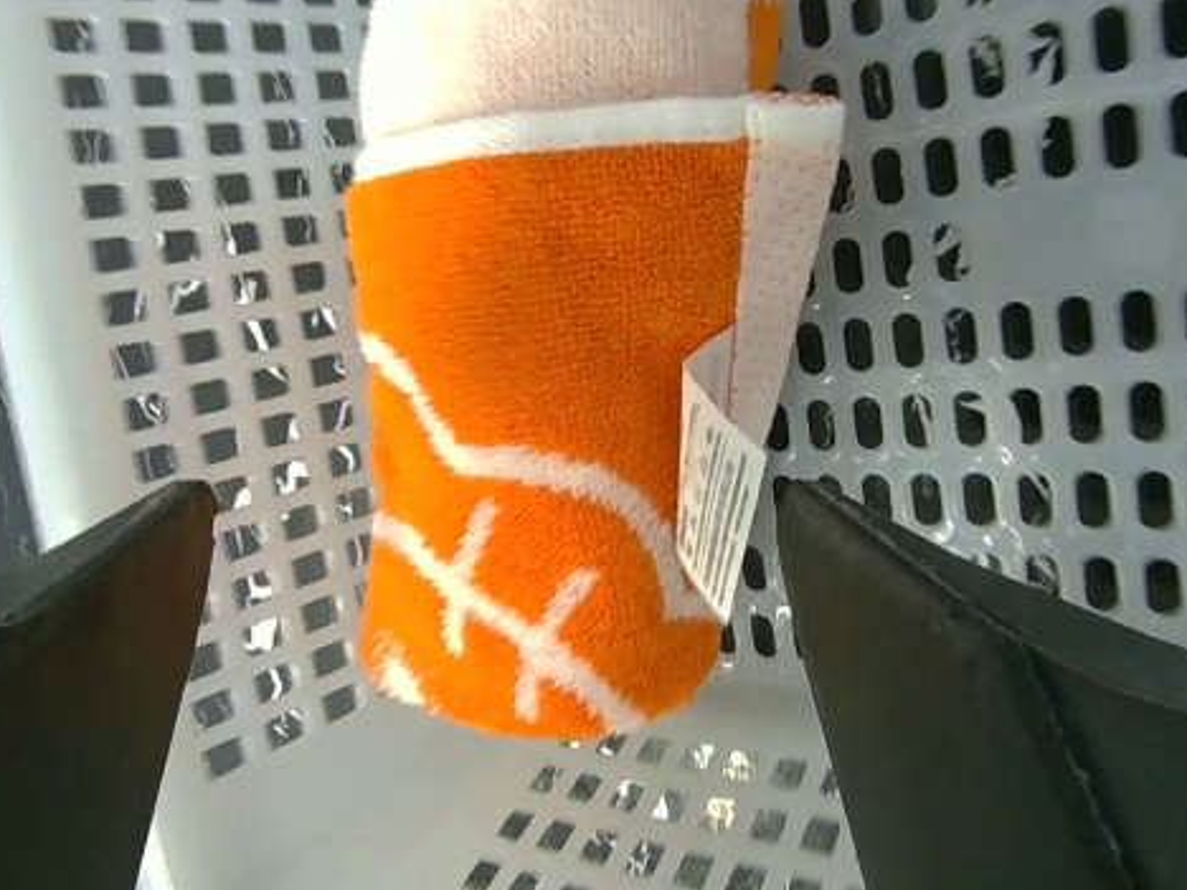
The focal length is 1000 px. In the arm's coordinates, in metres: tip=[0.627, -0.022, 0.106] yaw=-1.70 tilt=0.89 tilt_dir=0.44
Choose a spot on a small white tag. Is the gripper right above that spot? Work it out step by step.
Small white tag: at (724, 462)
Where the gripper would land: (562, 473)
Offset right in the picture ≈ 0.025 m
Offset up in the picture ≈ 0.003 m
Picture right, in the arm's axes = (cos(yaw), sin(yaw)) = (cos(-1.70), sin(-1.70)) = (-0.129, -0.992)
Picture up, in the arm's axes = (-sin(yaw), cos(yaw)) = (0.992, -0.129)
Move = offset right * picture right + offset up * picture up = 0.025 * (-0.129, -0.992) + 0.003 * (0.992, -0.129) = (0.000, -0.025) m
Target = tip + move = (0.627, -0.022) + (0.000, -0.025) = (0.627, -0.047) m
Distance to move = sqrt(0.000^2 + (-0.025)^2) = 0.025 m
Lined up (within 0.02 m)? 0.025 >= 0.02, so no
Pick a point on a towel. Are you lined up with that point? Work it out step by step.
Towel: at (549, 199)
Where the gripper would land: (562, 473)
Offset right in the picture ≈ -0.002 m
Offset up in the picture ≈ 0.045 m
Picture right, in the arm's axes = (cos(yaw), sin(yaw)) = (cos(-1.70), sin(-1.70)) = (-0.129, -0.992)
Picture up, in the arm's axes = (-sin(yaw), cos(yaw)) = (0.992, -0.129)
Move = offset right * picture right + offset up * picture up = -0.002 * (-0.129, -0.992) + 0.045 * (0.992, -0.129) = (0.045, -0.004) m
Target = tip + move = (0.627, -0.022) + (0.045, -0.004) = (0.672, -0.026) m
Distance to move = sqrt(0.045^2 + (-0.004)^2) = 0.045 m
Lined up (within 0.02 m)? 0.045 >= 0.02, so no
